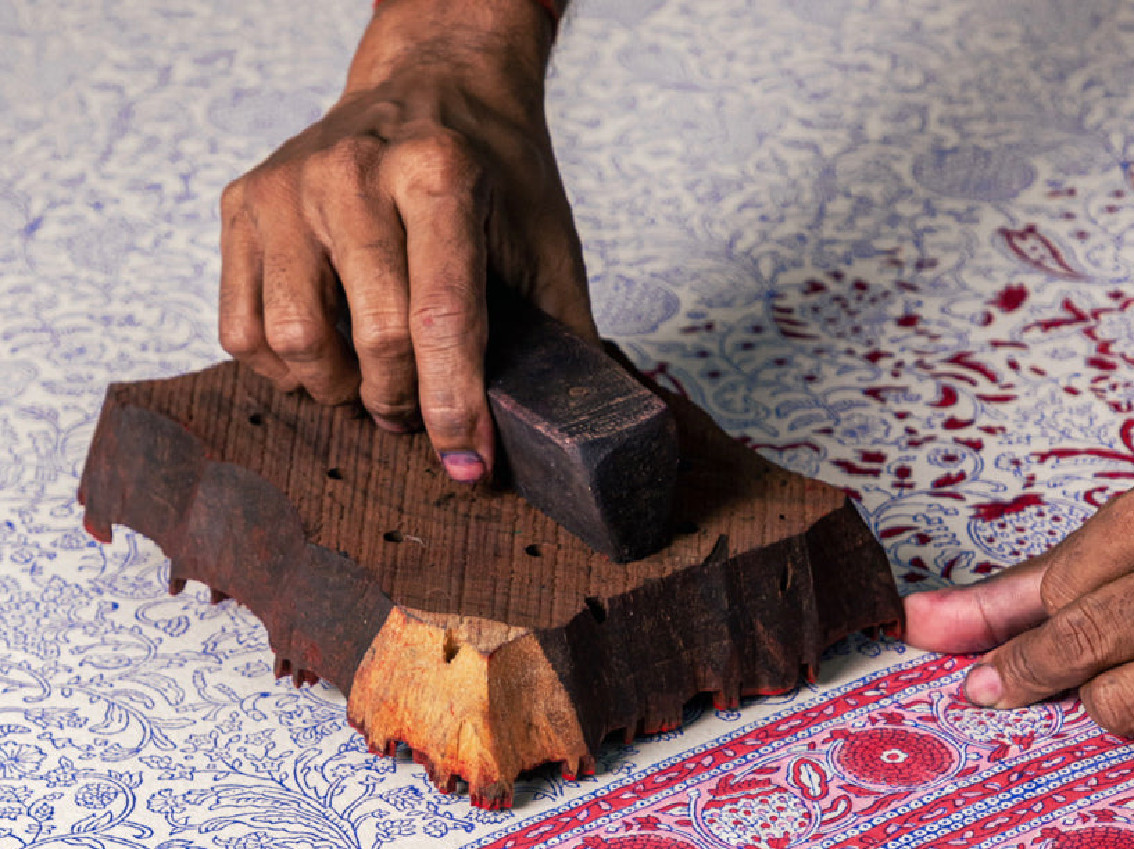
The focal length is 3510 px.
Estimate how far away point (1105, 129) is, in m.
1.52
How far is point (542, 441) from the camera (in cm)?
113.2
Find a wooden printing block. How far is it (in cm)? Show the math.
Position in the image: (482, 577)
Opposite edges: (79, 493), (893, 626)
Span in pixels = sqrt((893 - 79)^2 + (626 - 493)^2) = 825 px
Real span ≈ 27.3 cm
Depth = focal length * real span / span in pixels = 3510 * 27.3 / 825 = 116.1 cm
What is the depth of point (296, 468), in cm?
118.4
